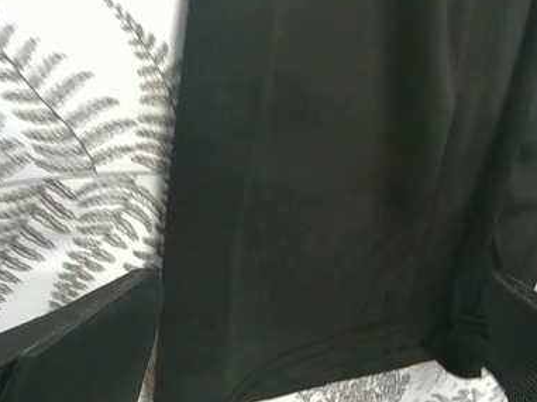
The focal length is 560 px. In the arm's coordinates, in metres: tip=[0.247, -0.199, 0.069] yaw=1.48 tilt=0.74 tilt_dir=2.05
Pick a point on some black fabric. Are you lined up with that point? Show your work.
Black fabric: pixel (382, 21)
Spot straight below the gripper: (224, 211)
Error right in the picture ≈ 0.064 m
Error up in the picture ≈ 0.055 m
Picture right, in the arm's axes = (cos(yaw), sin(yaw)) = (cos(1.48), sin(1.48)) = (0.091, 0.996)
Picture up, in the arm's axes = (-sin(yaw), cos(yaw)) = (-0.996, 0.091)
Move = error right × picture right + error up × picture up = 0.064 × (0.091, 0.996) + 0.055 × (-0.996, 0.091) = (-0.049, 0.069) m
Goal = tip + move = (0.247, -0.199) + (-0.049, 0.069) = (0.198, -0.130) m
Distance to move = √((-0.049)² + 0.069²) = 0.085 m
Lined up (within 0.02 m)? 0.085 ≥ 0.02, so no
